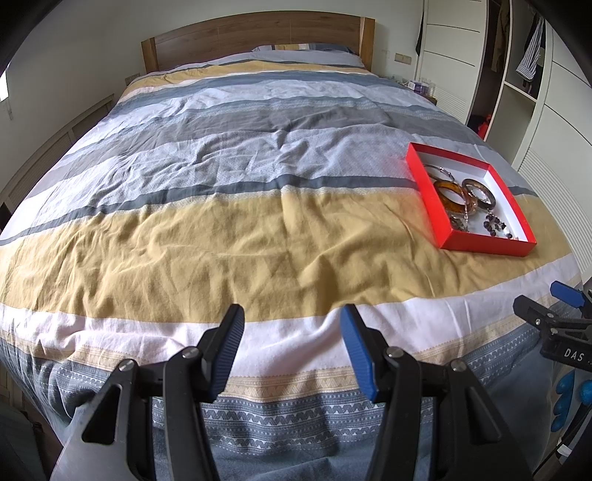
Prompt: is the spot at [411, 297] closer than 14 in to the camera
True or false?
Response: true

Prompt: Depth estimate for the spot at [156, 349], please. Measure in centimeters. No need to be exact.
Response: It's 16 cm away.

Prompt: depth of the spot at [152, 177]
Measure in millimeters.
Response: The camera is 322 mm from the spot at [152, 177].

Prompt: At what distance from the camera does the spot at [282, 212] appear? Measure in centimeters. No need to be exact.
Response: Looks like 27 cm.

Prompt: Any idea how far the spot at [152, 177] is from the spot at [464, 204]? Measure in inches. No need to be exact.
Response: It comes to 20 in.

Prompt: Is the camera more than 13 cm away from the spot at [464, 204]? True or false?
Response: true

